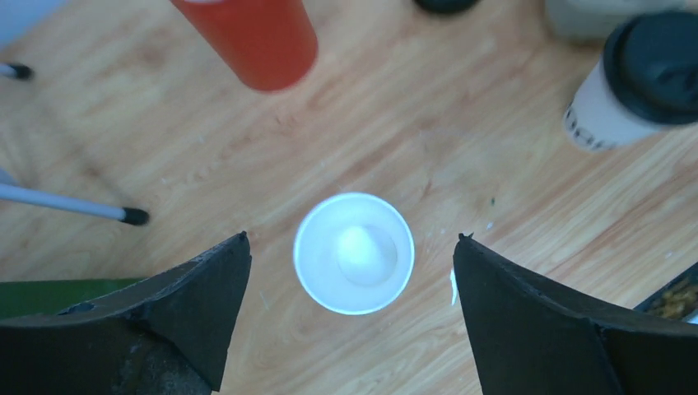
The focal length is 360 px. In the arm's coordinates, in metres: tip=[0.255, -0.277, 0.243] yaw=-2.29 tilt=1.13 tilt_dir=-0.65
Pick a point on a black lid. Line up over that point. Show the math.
Black lid: at (650, 51)
Going straight down, the gripper lands at: (383, 269)
Gap right in the picture ≈ 0.198 m
Gap up in the picture ≈ 0.146 m
Picture right, in the arm's axes = (cos(yaw), sin(yaw)) = (cos(-2.29), sin(-2.29)) = (-0.659, -0.752)
Picture up, in the arm's axes = (-sin(yaw), cos(yaw)) = (0.752, -0.659)
Move = gap right · picture right + gap up · picture up = 0.198 · (-0.659, -0.752) + 0.146 · (0.752, -0.659) = (-0.021, -0.245) m
Goal = tip + move = (0.255, -0.277) + (-0.021, -0.245) = (0.234, -0.522) m
Length of the move = √((-0.021)² + (-0.245)²) = 0.246 m
Lined up already (within 0.02 m)? 0.246 ≥ 0.02, so no
